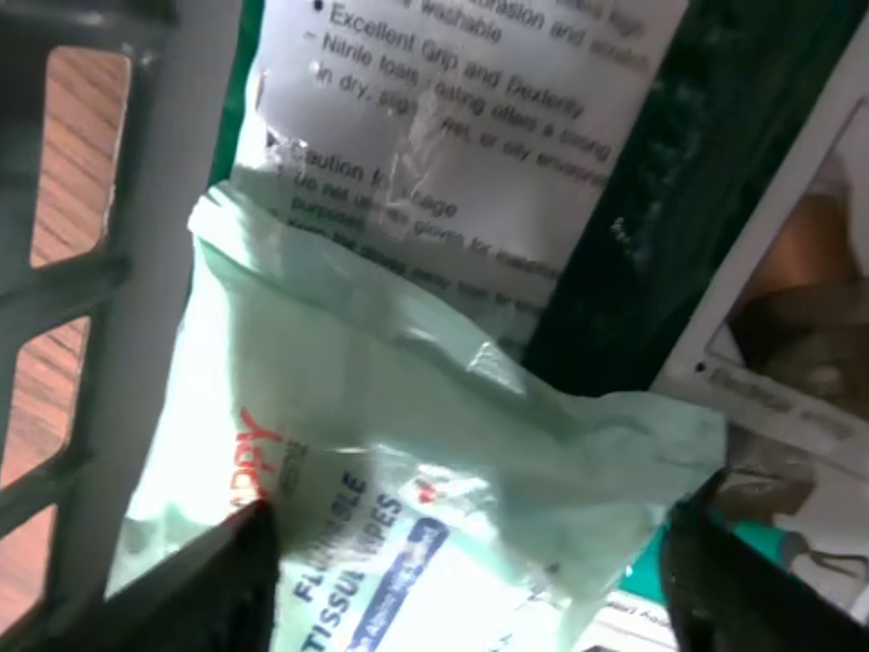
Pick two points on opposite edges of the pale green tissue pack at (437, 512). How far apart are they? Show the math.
Physical size ≈ 7.5 cm
Opposite edges: (169, 387), (608, 592)
Size in the image = √((608 − 169)² + (592 − 387)²) = 485 px
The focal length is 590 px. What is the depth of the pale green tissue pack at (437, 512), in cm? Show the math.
Distance from the camera = focal length × physical size / size in the image = 590 × 7.5 / 485 = 9.1 cm
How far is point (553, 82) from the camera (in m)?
0.076
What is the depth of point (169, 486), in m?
0.094
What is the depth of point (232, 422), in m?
0.086
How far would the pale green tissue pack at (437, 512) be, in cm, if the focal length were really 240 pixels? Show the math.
Distance from the camera = focal length × physical size / size in the image = 240 × 7.5 / 485 = 3.7 cm
